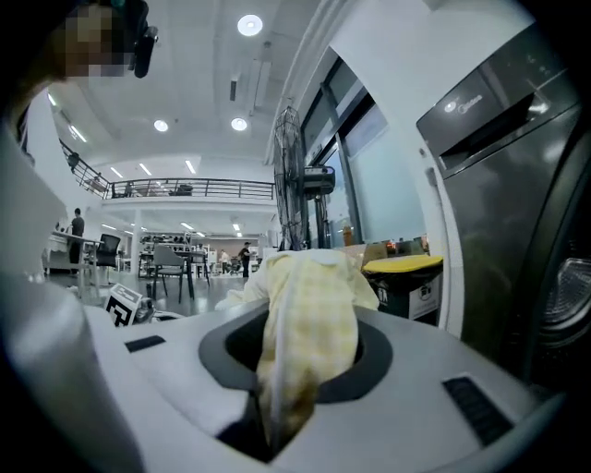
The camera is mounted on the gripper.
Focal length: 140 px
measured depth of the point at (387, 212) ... 1.368 m
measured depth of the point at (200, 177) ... 4.669 m
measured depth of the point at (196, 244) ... 4.986 m
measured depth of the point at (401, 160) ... 1.139 m
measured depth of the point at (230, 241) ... 5.488 m
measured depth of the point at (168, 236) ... 4.153 m
